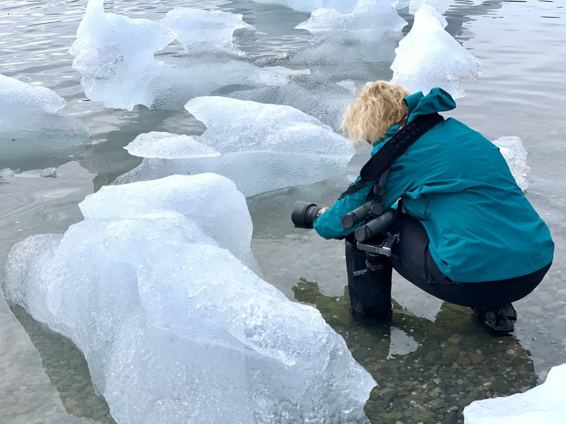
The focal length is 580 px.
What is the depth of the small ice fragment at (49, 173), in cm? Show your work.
Endpoints: (39, 172), (56, 172)
True span ~ 14.5 cm
Span in the image = 56 - 39 = 17 px
Distance = focal length * true span / span in the image = 580 * 14.5 / 17 = 494.7 cm
